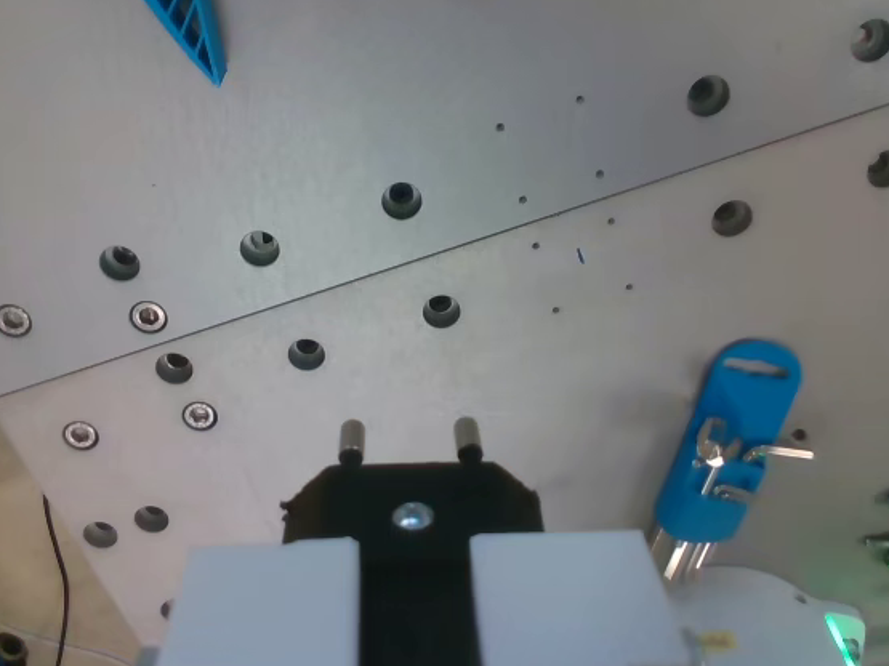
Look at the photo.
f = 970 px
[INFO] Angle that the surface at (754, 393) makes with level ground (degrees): 9
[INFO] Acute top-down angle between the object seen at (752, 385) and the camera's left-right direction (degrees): 70
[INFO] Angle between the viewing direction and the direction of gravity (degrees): 29
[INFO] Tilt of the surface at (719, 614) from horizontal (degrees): 65
